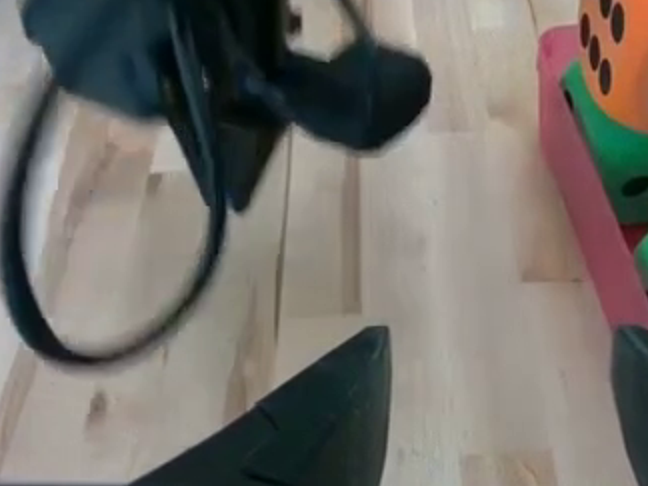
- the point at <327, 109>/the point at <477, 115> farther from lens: The point at <477, 115>
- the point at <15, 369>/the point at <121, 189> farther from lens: The point at <121, 189>
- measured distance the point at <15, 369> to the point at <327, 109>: 21 cm
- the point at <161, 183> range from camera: 42 cm
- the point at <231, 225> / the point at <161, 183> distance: 6 cm
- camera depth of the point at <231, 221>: 40 cm
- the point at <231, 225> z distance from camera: 39 cm
